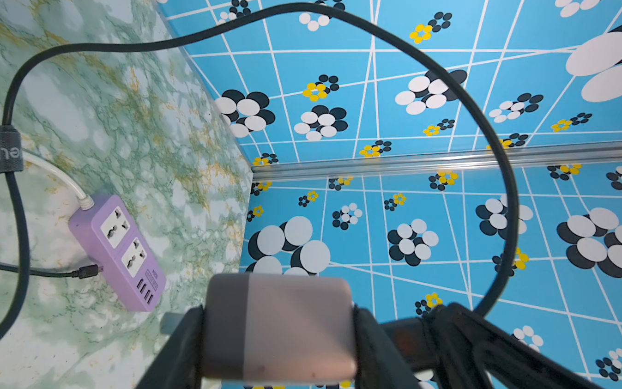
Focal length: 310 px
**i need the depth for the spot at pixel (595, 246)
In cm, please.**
Around 75.2 centimetres.

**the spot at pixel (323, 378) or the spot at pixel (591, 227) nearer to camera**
The spot at pixel (323, 378).

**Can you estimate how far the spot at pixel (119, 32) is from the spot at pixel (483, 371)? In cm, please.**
Around 48.6 centimetres.

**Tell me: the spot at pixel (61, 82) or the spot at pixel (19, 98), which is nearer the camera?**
The spot at pixel (19, 98).

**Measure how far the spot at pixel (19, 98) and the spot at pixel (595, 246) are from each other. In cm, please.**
Around 101.4 centimetres.

